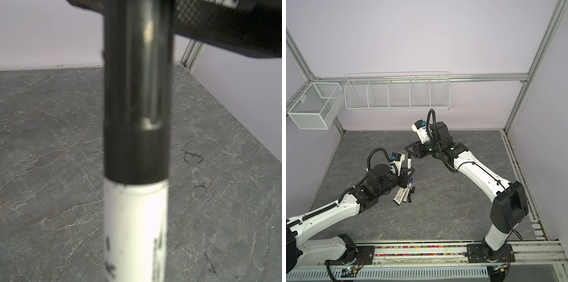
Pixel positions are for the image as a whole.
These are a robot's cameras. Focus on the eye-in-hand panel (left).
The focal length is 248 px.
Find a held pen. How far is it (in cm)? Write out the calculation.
Pixel: (135, 259)
Endpoints: (104, 177), (167, 179)
Size in the image = sqrt((167 - 104)^2 + (179 - 177)^2) = 63 px
Actual size ≈ 1.3 cm
Depth = focal length * actual size / size in the image = 248 * 1.3 / 63 = 5.1 cm
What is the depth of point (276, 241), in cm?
41.5
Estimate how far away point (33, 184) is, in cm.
33.8
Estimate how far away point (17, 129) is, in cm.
38.9
